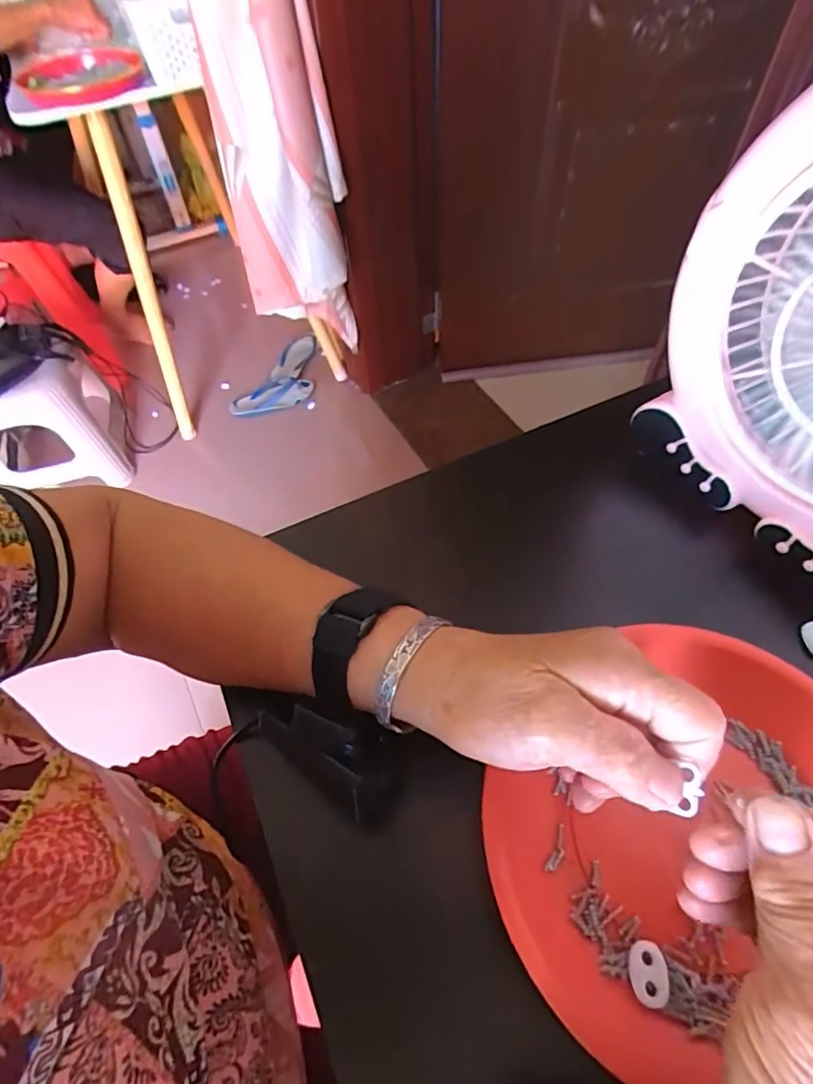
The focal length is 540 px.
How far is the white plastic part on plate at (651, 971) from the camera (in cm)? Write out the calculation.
Edges: (644, 940), (653, 1010)
True size across the line of sight ~ 3.0 cm
Size in the image = sqrt((653 - 644)**2 + (1010 - 940)**2) = 71 px
Depth = focal length * true size / size in the image = 540 * 3.0 / 71 = 22.8 cm
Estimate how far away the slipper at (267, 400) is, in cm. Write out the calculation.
Edges: (229, 407), (314, 387)
True size across the line of sight ~ 25.3 cm
Size in the image = sqrt((314 - 229)**2 + (407 - 387)**2) = 87 px
Depth = focal length * true size / size in the image = 540 * 25.3 / 87 = 157.0 cm
